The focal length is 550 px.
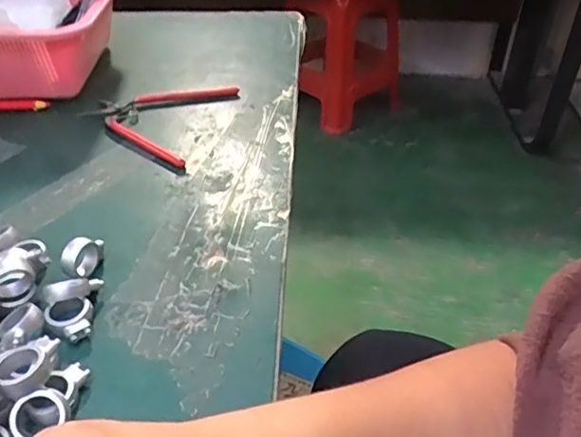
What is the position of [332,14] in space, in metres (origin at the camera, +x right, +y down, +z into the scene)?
(0.108, -0.519, 1.413)

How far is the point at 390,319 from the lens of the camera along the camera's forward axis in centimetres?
125.0

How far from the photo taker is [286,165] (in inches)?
17.83

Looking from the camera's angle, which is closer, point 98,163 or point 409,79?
point 98,163

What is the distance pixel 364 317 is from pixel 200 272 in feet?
3.130

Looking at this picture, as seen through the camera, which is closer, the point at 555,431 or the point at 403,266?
the point at 555,431

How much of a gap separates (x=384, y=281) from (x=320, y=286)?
6.55 inches

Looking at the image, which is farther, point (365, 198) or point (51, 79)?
point (365, 198)

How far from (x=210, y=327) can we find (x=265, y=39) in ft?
1.426

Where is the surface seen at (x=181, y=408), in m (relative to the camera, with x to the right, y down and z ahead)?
(-0.055, 0.096, 0.281)

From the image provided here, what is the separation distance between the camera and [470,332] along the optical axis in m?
1.249

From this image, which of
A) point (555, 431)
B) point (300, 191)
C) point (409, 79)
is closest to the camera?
point (555, 431)

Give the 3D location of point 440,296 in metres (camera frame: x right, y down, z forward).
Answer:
(0.352, 0.183, 1.296)

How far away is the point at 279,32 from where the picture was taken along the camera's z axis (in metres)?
0.670

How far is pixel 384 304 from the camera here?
1292 mm

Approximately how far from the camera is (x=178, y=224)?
0.396 m

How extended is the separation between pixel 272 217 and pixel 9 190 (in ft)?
0.681

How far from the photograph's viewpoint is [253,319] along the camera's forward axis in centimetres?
32.7

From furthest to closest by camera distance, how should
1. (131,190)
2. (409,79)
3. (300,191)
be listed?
(409,79) > (300,191) > (131,190)

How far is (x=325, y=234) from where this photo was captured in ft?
4.750

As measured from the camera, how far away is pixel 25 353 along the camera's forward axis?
0.273 meters

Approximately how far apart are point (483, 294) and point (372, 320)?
27.5cm

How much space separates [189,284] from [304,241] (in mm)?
1049
